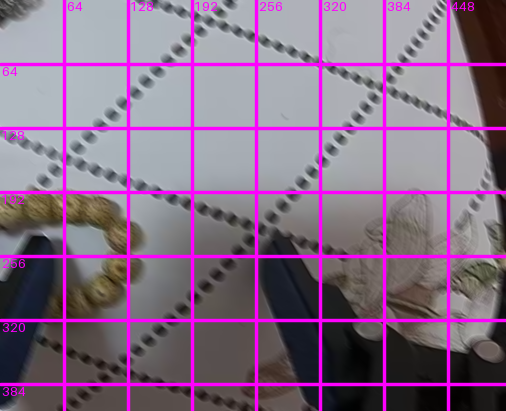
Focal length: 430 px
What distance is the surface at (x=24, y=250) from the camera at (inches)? 4 inches.
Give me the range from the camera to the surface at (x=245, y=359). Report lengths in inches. 5 inches.
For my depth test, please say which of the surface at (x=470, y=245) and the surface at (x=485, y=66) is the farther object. The surface at (x=485, y=66).
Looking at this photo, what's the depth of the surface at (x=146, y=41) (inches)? 5 inches.
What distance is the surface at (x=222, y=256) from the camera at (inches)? 5 inches.
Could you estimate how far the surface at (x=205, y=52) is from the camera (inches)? 5 inches.
